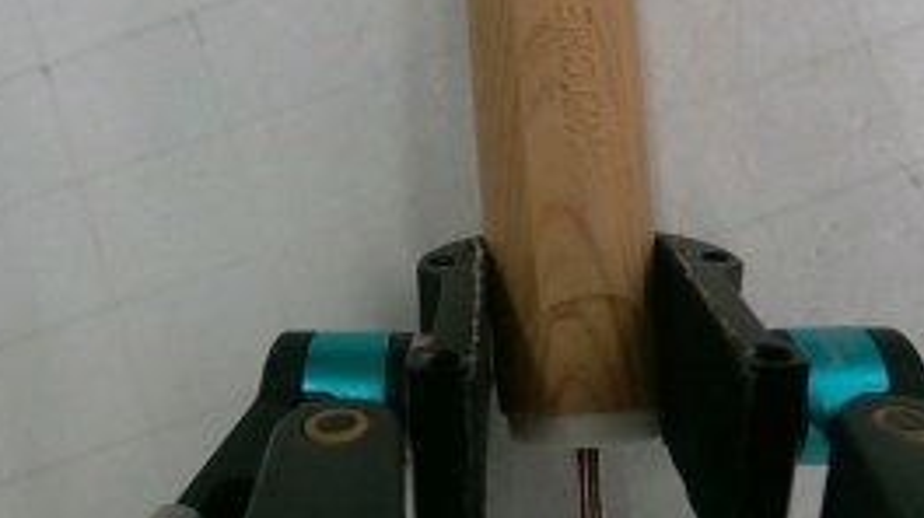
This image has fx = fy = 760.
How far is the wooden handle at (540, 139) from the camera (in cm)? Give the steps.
Real size ≈ 1.9 cm
Edges: (480, 144), (641, 131)
Apparent size = √((641 − 480)² + (144 − 131)²) = 162 px
Depth = focal length × real size ÷ apparent size = 760 × 1.9 ÷ 162 = 8.9 cm
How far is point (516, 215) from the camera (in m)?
0.088
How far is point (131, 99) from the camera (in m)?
0.115
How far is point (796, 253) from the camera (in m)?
0.110
